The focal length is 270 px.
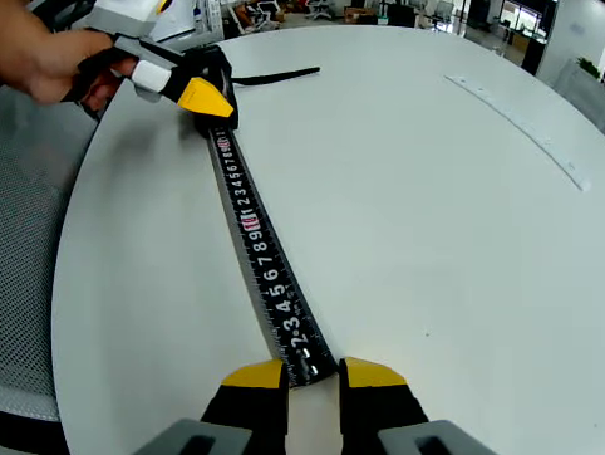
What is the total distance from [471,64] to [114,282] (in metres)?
0.733

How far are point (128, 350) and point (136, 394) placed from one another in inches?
1.11

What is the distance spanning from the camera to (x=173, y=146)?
24.4 cm

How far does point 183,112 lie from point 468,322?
0.359 m

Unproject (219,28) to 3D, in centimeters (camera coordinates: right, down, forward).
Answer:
(-34.7, -80.5, 81.4)

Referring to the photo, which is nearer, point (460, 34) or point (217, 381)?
point (217, 381)

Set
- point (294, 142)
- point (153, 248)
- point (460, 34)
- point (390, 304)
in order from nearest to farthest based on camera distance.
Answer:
point (390, 304) → point (153, 248) → point (294, 142) → point (460, 34)

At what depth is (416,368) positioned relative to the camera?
0.384 feet

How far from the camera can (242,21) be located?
3.066 metres

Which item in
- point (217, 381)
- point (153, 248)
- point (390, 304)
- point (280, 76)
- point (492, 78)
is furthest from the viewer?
point (492, 78)

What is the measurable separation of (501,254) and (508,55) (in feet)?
19.424

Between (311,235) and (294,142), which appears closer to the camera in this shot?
(311,235)

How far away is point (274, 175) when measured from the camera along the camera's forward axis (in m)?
0.206

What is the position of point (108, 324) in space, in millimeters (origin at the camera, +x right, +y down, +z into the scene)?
(-131, 63, 135)

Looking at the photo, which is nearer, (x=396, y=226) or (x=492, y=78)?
(x=396, y=226)

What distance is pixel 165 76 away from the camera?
17.6cm

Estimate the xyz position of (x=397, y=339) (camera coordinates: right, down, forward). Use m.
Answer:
(0.051, 0.061, 0.128)

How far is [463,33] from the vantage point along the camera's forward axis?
3.420m

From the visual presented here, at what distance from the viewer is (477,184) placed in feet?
0.646

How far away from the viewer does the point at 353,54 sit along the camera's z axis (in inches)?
15.85

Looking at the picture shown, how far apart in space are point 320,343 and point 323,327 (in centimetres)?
2.2

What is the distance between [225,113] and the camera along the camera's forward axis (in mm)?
215
